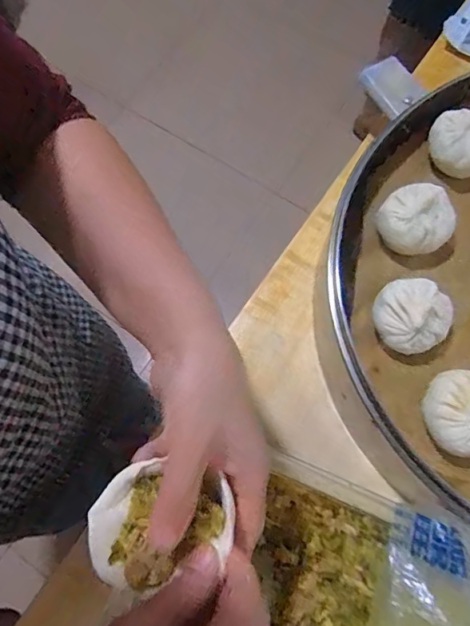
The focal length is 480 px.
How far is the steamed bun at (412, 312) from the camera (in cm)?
38.2
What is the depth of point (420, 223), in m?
0.389
